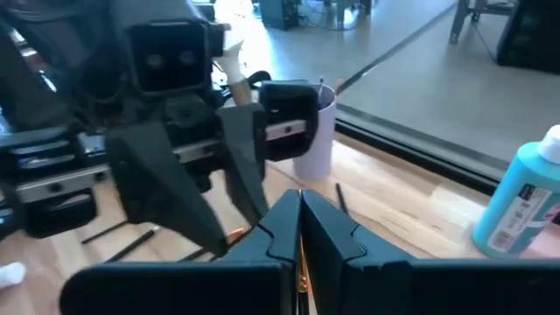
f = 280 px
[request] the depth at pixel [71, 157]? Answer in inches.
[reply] approx. 5.9 in
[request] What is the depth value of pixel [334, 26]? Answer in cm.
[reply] approx. 327.5 cm
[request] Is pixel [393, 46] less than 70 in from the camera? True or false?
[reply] false
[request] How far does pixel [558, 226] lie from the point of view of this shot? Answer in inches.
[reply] approx. 13.3 in
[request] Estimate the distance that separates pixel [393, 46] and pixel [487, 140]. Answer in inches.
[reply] approx. 55.9 in
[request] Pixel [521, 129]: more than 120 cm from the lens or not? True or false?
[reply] true
